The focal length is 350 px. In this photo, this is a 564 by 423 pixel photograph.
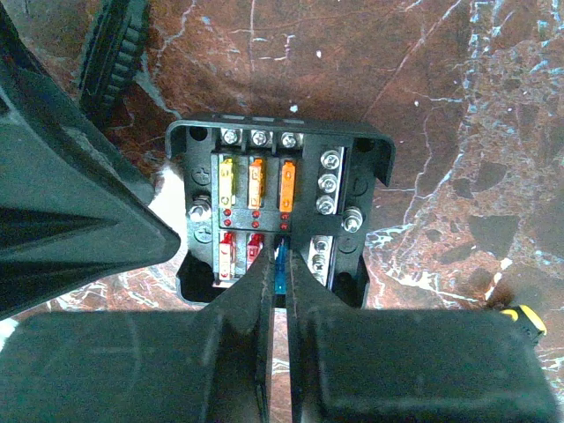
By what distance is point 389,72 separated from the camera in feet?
0.491

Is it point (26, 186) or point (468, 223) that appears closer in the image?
point (26, 186)

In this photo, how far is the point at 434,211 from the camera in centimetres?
17.5

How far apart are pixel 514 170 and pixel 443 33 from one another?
0.074m

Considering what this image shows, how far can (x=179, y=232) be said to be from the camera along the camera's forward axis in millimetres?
183

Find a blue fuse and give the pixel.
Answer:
(280,266)

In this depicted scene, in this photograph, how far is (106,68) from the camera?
13.7 centimetres

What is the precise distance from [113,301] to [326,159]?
0.505 feet

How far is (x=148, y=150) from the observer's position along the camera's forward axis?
0.166m

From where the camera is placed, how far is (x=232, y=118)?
0.137 metres

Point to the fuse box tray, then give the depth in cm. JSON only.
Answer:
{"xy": [379, 160], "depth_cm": 14.1}

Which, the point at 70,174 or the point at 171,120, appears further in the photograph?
the point at 171,120

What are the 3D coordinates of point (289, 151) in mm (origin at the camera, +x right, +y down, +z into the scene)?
(2, -26, 143)

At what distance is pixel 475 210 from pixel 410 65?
7.9cm

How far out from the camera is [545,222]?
6.91 inches

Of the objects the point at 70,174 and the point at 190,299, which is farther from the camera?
the point at 190,299

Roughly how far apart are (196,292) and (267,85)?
102 millimetres

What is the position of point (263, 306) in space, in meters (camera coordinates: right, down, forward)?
(-0.005, 0.024, 0.089)

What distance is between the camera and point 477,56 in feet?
0.479
